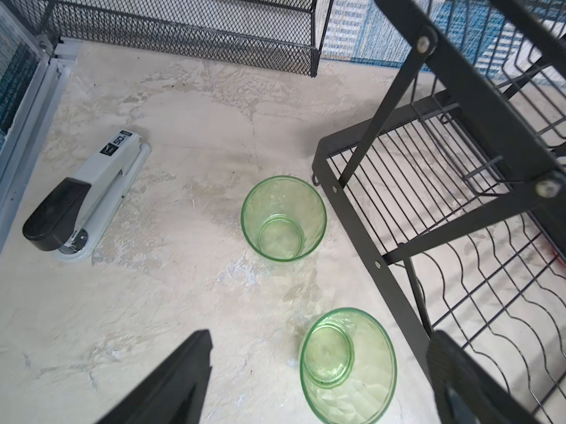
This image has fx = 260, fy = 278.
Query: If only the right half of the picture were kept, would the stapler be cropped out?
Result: yes
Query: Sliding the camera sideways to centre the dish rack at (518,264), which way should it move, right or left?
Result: right
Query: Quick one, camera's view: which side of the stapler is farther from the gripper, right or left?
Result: left
